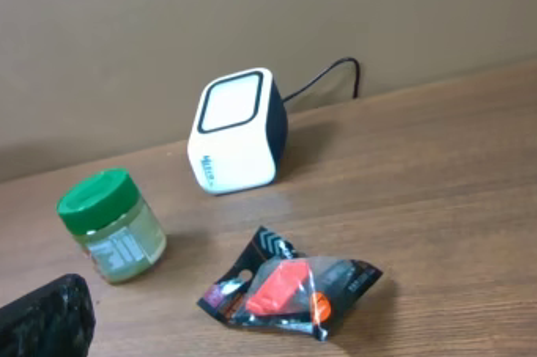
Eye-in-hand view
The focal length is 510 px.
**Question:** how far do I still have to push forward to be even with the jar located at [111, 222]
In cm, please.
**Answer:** 27.9 cm.

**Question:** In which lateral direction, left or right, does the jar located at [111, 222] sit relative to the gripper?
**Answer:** Left.

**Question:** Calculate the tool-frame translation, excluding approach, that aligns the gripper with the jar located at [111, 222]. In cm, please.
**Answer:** 19.3 cm to the left; 19.0 cm down.

